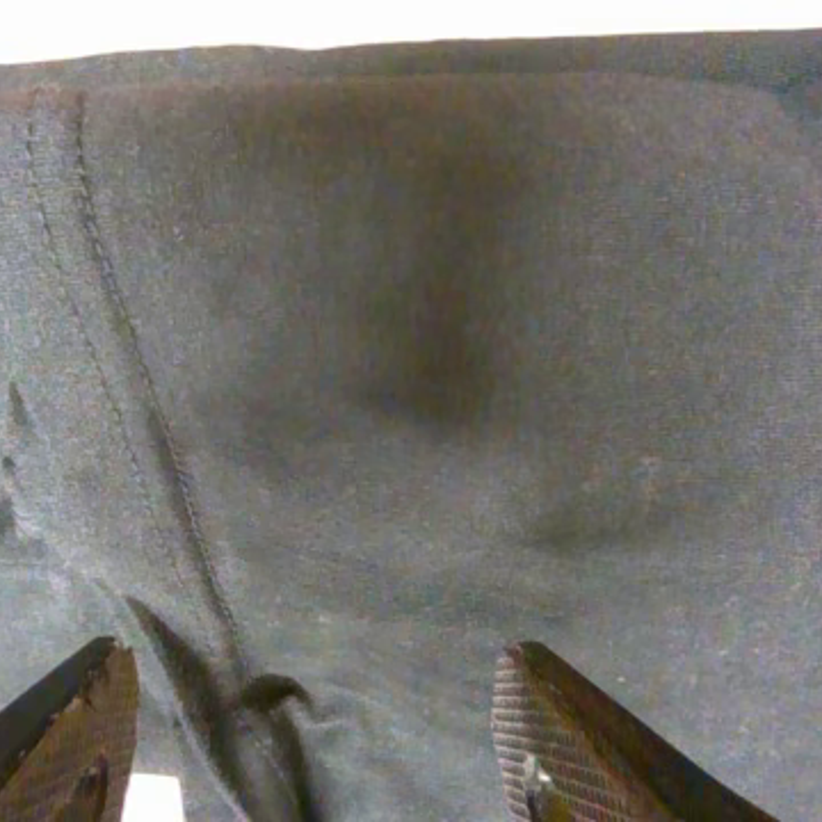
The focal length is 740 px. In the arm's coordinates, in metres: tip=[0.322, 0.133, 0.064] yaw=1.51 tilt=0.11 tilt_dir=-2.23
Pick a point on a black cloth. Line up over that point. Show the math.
Black cloth: pixel (332, 366)
Spot straight below the gripper: (342, 468)
Offset right in the picture ≈ -0.002 m
Offset up in the picture ≈ 0.022 m
Picture right, in the arm's axes = (cos(yaw), sin(yaw)) = (cos(1.51), sin(1.51)) = (0.061, 0.998)
Picture up, in the arm's axes = (-sin(yaw), cos(yaw)) = (-0.998, 0.061)
Move = offset right × picture right + offset up × picture up = -0.002 × (0.061, 0.998) + 0.022 × (-0.998, 0.061) = (-0.022, -0.001) m
New position = tip + move = (0.322, 0.133) + (-0.022, -0.001) = (0.300, 0.132) m
Distance to move = √((-0.022)² + (-0.001)²) = 0.022 m
Already lined up (within 0.02 m)? 0.022 ≥ 0.02, so no
